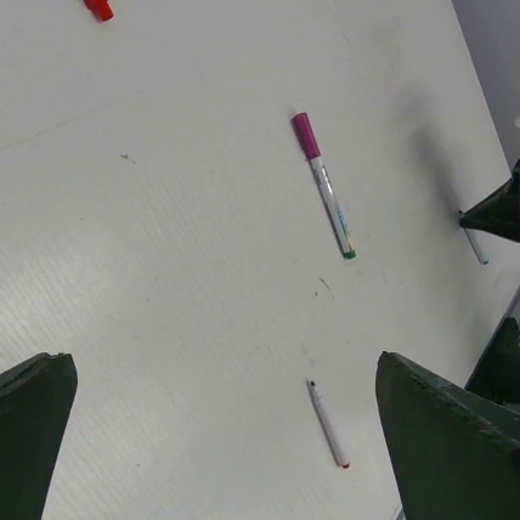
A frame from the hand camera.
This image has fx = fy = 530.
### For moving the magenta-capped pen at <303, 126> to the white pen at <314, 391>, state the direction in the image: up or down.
down

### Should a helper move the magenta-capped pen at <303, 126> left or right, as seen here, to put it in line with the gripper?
left

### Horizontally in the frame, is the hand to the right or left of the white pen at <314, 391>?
left

